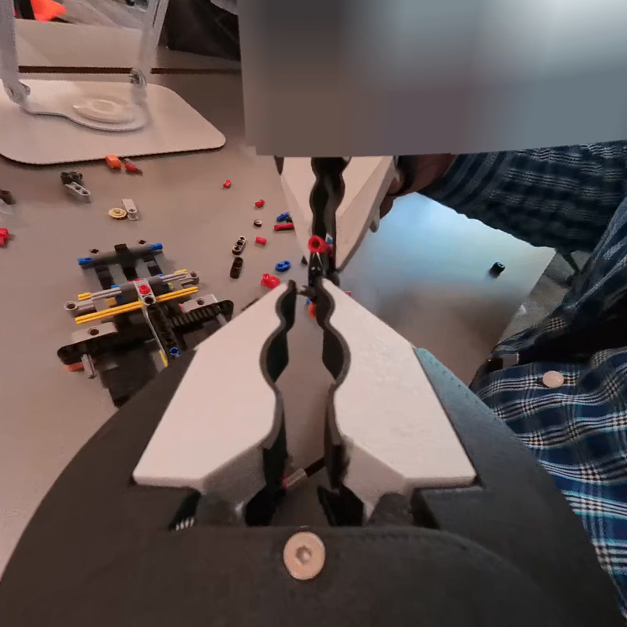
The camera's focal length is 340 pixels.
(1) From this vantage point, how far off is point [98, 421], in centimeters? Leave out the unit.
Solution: 18.2
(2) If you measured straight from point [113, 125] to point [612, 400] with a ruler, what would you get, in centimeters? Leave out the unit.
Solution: 46.8
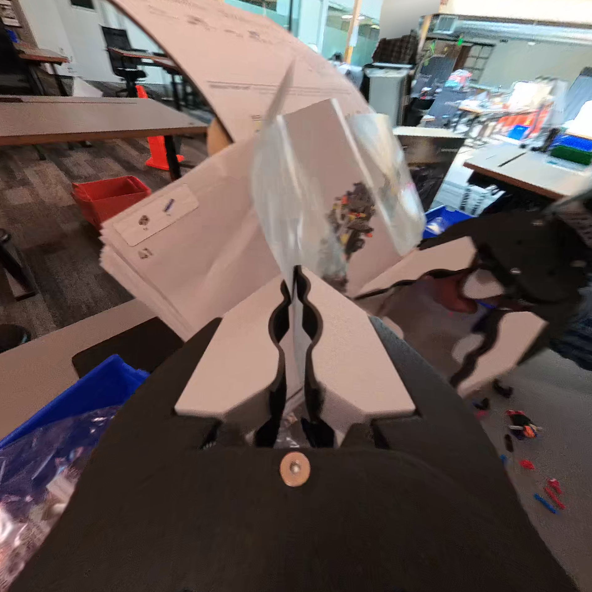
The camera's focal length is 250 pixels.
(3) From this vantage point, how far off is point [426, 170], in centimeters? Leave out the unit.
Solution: 66.0
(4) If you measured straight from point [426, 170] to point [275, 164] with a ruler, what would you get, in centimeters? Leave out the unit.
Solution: 70.9
